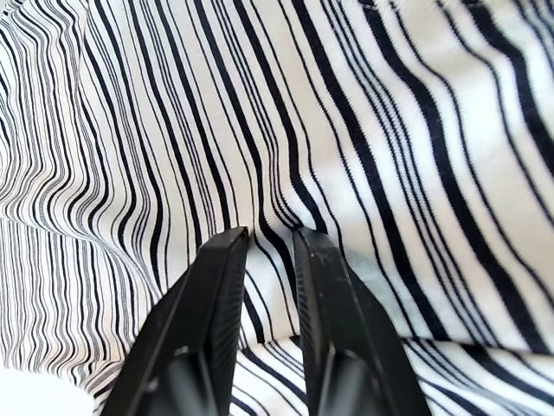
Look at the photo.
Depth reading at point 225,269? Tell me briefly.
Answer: Depth: 6.9 cm.
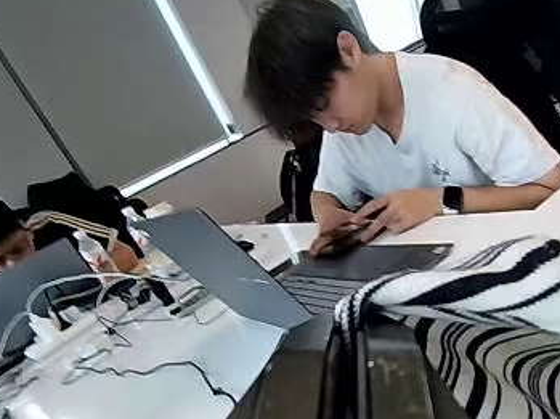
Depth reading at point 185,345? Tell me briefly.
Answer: Depth: 93.1 cm.
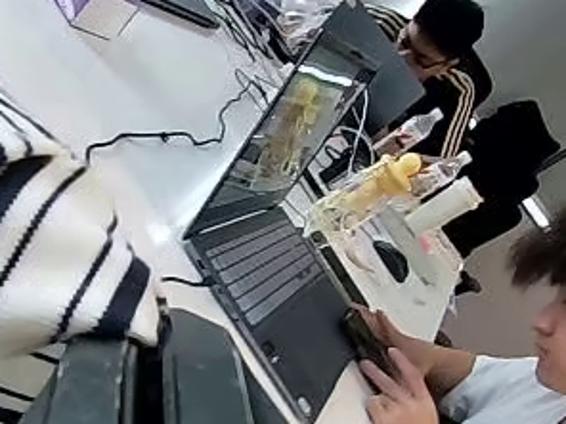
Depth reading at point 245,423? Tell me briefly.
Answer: Depth: 6.6 cm.
